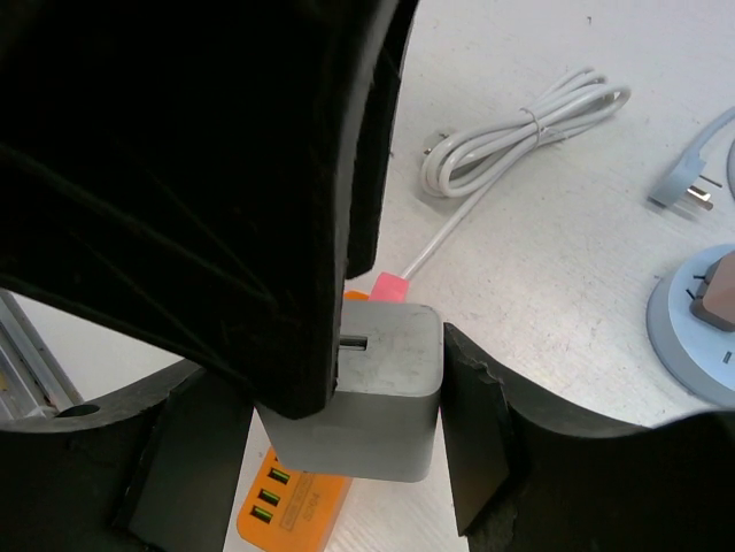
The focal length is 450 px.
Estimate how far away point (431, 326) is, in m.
0.13
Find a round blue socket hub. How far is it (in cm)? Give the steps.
Position in the image: (695, 351)
Opposite edges: (690, 259), (690, 390)
Span in the image = 390 − 259 = 131 px
True span ≈ 8.1 cm
Distance from the camera = focal length × true span / span in the image = 450 × 8.1 / 131 = 27.8 cm
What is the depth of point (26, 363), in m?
0.35
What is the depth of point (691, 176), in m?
0.30
